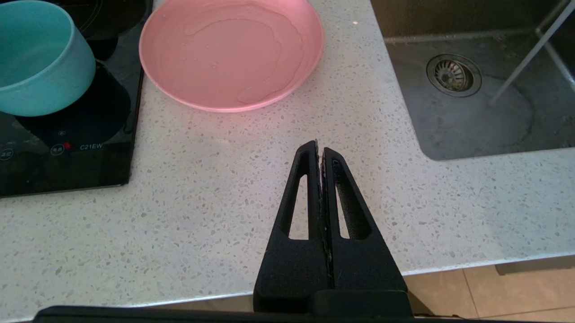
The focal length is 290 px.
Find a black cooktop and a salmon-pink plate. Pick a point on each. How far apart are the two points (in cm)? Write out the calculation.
Black cooktop: at (68, 148), depth ≈ 29.1 cm
Salmon-pink plate: at (231, 51), depth ≈ 35.2 cm
Offset across the image ≈ 19.5 cm
Depth offset = 35.2 − 29.1 = 6.1 cm
Distance = √(offset across the image² + depth offset²) = √(19.5² + 6.1²) = 20.4 cm
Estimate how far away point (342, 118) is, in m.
0.319
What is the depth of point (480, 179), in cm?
29.0
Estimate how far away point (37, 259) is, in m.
0.250
